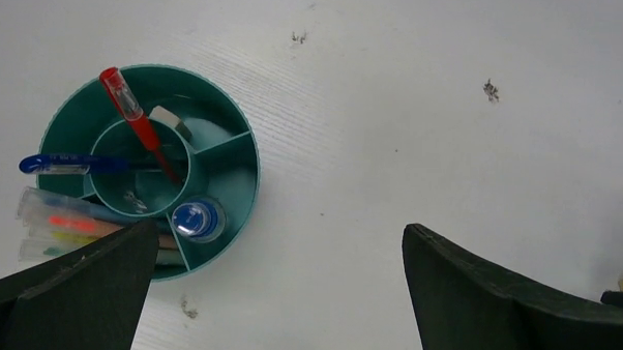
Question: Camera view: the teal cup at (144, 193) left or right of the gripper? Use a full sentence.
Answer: In the photo, the teal cup at (144, 193) is found to the left of the gripper.

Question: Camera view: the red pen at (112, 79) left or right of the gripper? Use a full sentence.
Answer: In the photo, the red pen at (112, 79) is found to the left of the gripper.

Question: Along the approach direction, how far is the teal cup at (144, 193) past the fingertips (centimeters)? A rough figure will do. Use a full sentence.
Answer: Counting only the direction the gripper points, the teal cup at (144, 193) is ahead of the jaw tips by 11 centimeters.

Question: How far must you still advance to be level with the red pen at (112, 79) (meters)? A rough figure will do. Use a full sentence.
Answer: The axial distance from the jaws to the red pen at (112, 79) is 0.09 meters.

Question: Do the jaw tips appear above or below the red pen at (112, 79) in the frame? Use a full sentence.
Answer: The jaw tips appear below the red pen at (112, 79) in the frame.

